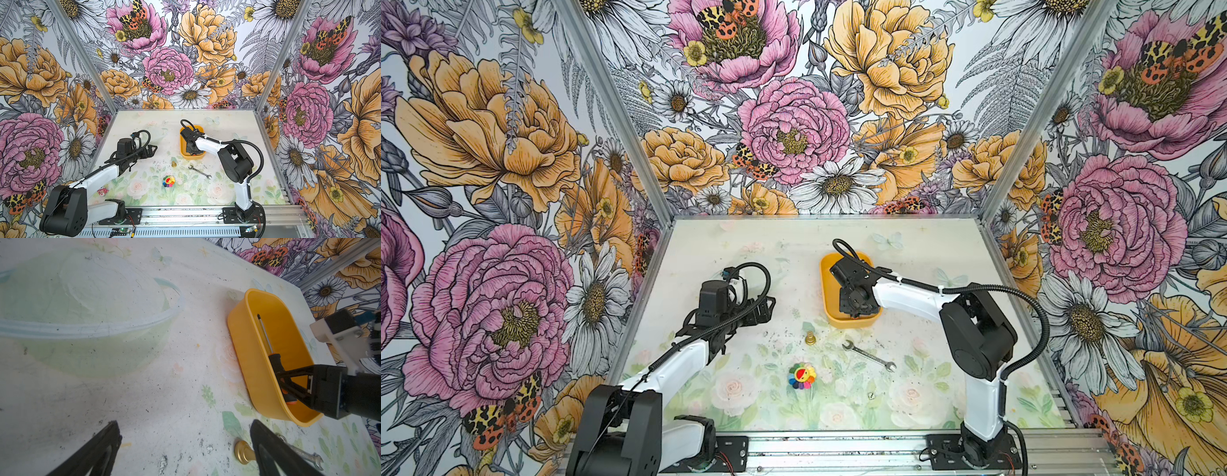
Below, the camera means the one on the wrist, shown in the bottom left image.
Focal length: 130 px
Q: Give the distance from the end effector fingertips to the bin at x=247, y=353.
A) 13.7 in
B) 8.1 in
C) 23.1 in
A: B)
